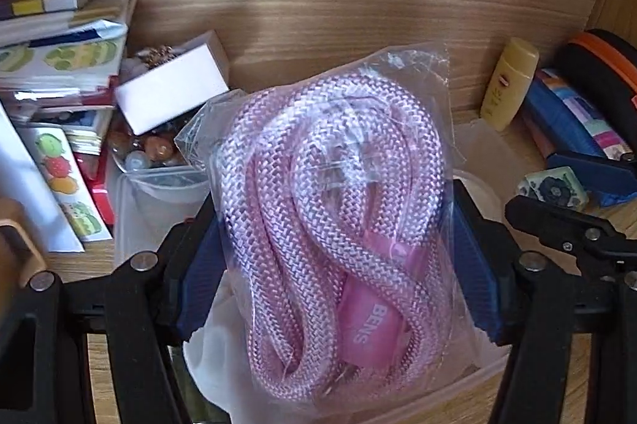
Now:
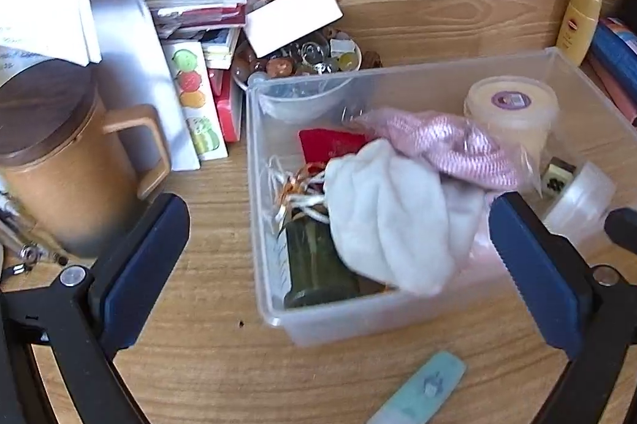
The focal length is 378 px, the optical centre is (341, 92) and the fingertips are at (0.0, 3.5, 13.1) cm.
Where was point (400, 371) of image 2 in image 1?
out of view
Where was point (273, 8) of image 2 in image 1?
[149, 80]
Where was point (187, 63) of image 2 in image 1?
[53, 148]
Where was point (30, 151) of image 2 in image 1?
out of view
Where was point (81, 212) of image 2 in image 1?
out of view
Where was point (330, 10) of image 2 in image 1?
[213, 84]
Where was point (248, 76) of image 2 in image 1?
[126, 155]
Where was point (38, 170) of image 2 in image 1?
out of view
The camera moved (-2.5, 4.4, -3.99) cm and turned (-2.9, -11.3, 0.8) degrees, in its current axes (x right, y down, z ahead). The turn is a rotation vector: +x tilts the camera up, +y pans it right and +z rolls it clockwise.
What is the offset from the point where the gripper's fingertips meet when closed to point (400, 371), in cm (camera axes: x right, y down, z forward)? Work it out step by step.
In image 1: out of view, so can't triangulate
Depth by eye ≈ 16.9 cm
Right of the camera ≈ 3.3 cm
Down from the camera ≈ 15.8 cm
From the fingertips = (right, down, depth) − fingertips = (3.3, 15.8, 16.9) − (0.0, 3.5, 13.1) = (3.3, 12.3, 3.8) cm
Would closing now pinch that exact spot? no
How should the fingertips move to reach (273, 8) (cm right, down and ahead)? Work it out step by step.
In image 1: (149, 80)
Lens distortion: large, but it mostly cancels out here
Corrected for the turn = (149, 80) rotated by (2.9, 11.3, -0.8) degrees = (235, 64)
Disparity in y = 64 − 8 = 56 px
Pixels from centre = 64 − 92 = -28 px
Depth = (focal length × move down − pixels from centre × move ahead) ÷ disparity = (378 × 4.4 − (-28) × (-3.99)) ÷ 56 = (1663.2 − 111.72) ÷ 56 = 1551.48 ÷ 56 = 27.7 cm
Right of the camera ≈ -5.1 cm
Down from the camera ≈ -6.3 cm
From the fingertips = (right, down, depth) − fingertips = (-5.1, -6.3, 27.7) − (0.0, 3.5, 13.1) = (-5.1, -9.8, 14.6) cm
Would closing now pinch that exact spot? no
